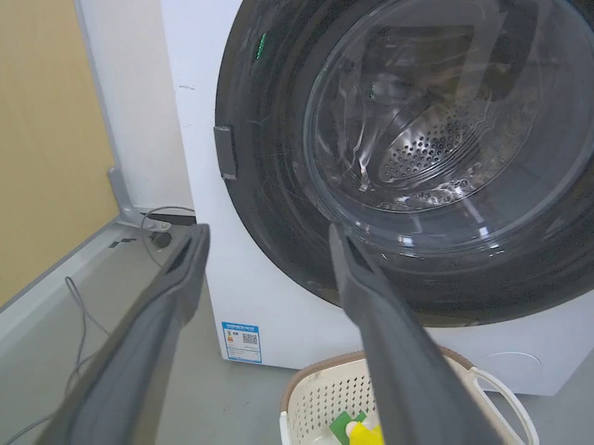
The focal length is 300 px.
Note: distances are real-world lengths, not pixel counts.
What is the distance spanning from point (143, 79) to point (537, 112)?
3.044ft

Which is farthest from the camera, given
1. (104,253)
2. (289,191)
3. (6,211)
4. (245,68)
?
(104,253)

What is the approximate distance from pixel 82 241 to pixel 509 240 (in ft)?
3.461

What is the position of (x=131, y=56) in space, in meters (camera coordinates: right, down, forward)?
(-0.475, -0.478, 0.811)

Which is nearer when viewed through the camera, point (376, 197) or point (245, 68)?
point (245, 68)

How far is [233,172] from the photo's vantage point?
35.2cm

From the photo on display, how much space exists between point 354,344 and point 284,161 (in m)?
0.344

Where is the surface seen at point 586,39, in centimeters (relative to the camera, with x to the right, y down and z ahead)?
(28.4, -18.0, 28.9)

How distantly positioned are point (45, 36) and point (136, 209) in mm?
572

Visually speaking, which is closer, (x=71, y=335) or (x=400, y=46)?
(x=400, y=46)

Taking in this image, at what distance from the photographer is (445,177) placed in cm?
41.5

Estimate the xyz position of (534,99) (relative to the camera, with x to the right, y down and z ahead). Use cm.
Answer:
(26.8, -13.9, 34.4)

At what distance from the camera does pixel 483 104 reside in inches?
14.32

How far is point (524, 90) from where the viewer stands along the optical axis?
0.341m

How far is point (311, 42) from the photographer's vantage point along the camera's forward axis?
30.1 cm

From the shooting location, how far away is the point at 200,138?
36.7cm

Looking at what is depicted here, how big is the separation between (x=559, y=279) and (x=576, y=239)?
0.168ft

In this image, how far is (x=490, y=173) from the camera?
1.320 ft

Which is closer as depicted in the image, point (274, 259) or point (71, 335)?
point (274, 259)

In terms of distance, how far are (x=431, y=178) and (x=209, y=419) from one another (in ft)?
1.811

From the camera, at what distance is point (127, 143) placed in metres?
0.955

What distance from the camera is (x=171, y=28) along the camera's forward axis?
307 millimetres

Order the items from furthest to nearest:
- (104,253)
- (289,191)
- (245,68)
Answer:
(104,253) > (289,191) > (245,68)
